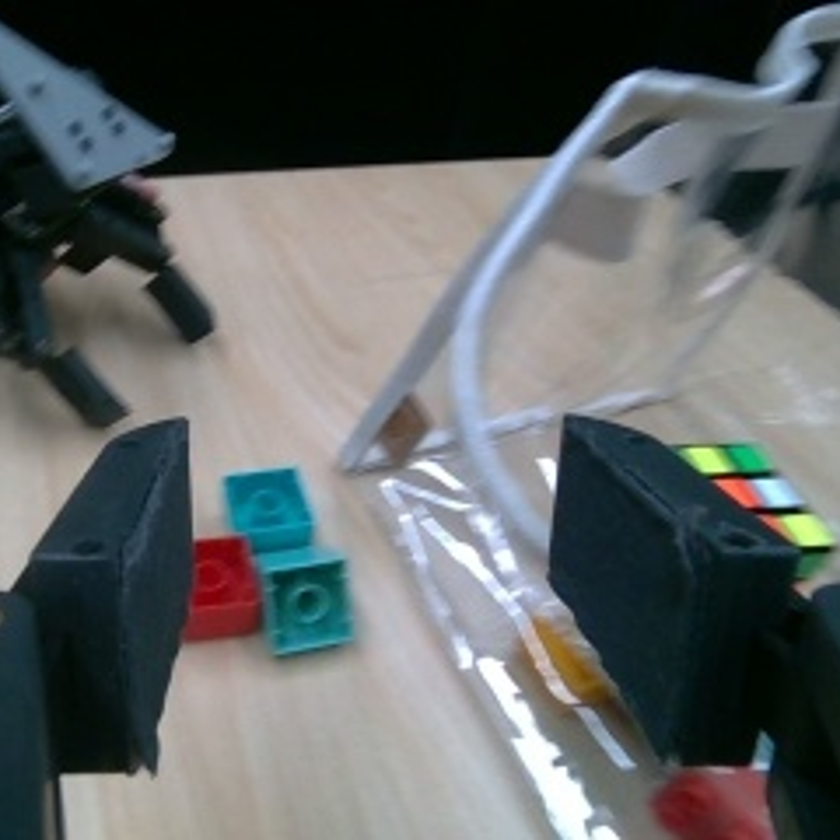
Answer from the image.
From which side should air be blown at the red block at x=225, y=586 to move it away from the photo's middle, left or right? right
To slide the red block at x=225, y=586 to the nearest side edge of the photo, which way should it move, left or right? left
